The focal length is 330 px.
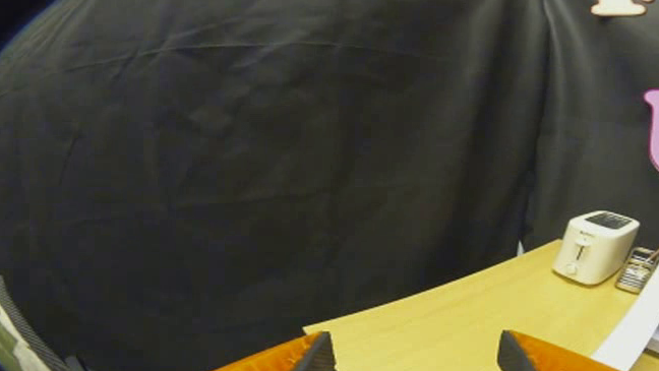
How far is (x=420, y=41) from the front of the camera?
26.49 inches

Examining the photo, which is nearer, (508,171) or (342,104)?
(342,104)

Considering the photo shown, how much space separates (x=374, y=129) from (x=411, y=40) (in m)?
0.258

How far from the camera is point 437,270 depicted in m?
0.832

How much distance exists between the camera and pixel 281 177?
0.657 meters

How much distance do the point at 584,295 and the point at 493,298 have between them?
0.210m

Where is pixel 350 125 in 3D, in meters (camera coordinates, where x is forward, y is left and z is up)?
(0.679, -0.040, 0.144)

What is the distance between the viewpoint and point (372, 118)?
2.260 ft

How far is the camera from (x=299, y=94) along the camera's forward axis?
632 millimetres

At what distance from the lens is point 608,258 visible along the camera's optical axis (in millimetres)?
463

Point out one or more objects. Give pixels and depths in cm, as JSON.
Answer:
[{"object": "bench", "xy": [440, 333], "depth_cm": 44.4}]

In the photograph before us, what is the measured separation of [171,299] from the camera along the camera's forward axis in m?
0.627

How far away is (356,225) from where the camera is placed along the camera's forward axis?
72.6 centimetres

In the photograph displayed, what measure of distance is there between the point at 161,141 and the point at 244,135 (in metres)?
0.169

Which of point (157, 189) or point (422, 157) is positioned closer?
point (157, 189)

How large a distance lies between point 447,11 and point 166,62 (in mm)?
646

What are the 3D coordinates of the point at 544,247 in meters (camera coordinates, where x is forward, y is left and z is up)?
(0.723, -0.576, -0.186)
